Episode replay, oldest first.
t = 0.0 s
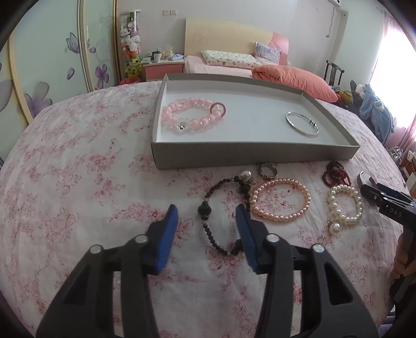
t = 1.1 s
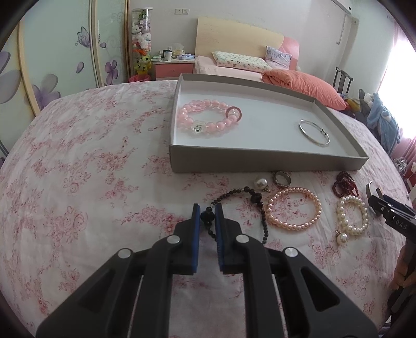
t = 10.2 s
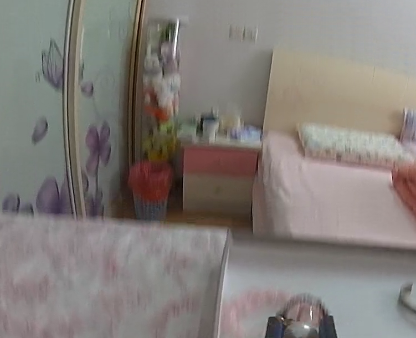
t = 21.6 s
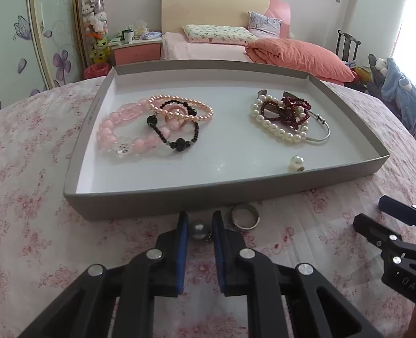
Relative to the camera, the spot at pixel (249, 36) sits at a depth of 56.8 inches.
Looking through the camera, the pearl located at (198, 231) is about 4.6 inches away.
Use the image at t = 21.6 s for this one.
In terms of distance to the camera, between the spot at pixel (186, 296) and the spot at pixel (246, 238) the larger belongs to the spot at pixel (246, 238).
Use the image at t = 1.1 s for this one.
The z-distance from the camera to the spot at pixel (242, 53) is 65.2 inches.
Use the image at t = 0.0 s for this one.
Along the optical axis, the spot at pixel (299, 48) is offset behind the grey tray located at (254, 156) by 60.4 inches.
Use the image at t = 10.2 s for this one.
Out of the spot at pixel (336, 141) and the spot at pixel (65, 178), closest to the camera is the spot at pixel (65, 178).
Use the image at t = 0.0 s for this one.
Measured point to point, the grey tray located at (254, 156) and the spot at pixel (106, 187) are 6.1 inches apart.
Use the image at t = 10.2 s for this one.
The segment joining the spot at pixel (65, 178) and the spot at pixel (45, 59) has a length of 21.5 inches.
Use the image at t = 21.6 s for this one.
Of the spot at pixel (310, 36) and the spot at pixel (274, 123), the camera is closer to the spot at pixel (274, 123).
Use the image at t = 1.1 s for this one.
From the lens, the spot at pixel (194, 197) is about 5.5 inches away.
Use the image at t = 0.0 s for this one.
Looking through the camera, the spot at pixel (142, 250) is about 2.6 inches away.
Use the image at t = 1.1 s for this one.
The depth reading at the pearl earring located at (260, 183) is 5.8 inches.
